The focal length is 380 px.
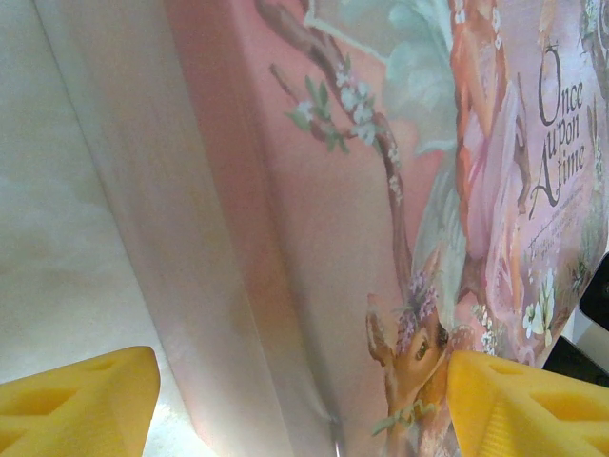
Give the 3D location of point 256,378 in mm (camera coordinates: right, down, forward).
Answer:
(-8, 29, 73)

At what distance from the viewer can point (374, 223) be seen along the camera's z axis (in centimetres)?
6.4

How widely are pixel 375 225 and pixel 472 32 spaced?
0.177 feet

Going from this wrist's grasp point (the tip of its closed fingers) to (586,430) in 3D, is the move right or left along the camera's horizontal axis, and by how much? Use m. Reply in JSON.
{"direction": "right", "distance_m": 0.045}

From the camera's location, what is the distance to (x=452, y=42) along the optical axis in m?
0.08

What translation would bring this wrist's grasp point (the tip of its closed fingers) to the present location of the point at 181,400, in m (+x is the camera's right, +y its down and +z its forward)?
(-0.044, 0.027, 0.042)

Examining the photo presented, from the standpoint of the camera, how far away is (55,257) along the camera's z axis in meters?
0.11

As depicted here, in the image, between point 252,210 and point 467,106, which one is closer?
point 252,210

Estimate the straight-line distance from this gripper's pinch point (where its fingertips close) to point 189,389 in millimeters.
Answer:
55

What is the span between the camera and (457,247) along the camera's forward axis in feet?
0.28

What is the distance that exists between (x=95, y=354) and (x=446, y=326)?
0.338 ft

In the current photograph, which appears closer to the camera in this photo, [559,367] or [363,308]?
[363,308]

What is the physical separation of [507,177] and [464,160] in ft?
0.10

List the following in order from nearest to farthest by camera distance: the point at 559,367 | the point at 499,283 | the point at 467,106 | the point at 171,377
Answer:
the point at 467,106 → the point at 499,283 → the point at 171,377 → the point at 559,367

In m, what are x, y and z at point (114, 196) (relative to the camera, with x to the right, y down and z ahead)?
(-0.055, -0.010, 0.111)

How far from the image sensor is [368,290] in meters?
0.07

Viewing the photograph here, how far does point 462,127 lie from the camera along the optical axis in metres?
0.08

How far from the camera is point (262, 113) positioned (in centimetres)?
5.0

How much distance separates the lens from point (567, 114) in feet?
0.46

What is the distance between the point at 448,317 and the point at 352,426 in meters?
0.04

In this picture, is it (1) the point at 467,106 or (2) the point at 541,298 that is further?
(2) the point at 541,298

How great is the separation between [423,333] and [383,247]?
26mm

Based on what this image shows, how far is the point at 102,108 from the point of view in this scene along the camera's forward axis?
10.0 centimetres

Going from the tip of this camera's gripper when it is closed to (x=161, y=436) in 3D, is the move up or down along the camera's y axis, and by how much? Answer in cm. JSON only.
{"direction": "down", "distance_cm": 3.9}

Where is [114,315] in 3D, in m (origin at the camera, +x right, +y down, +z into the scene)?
(-0.058, 0.027, 0.118)

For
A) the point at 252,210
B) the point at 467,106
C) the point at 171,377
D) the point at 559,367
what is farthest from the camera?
the point at 559,367

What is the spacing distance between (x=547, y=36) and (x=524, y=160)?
43 millimetres
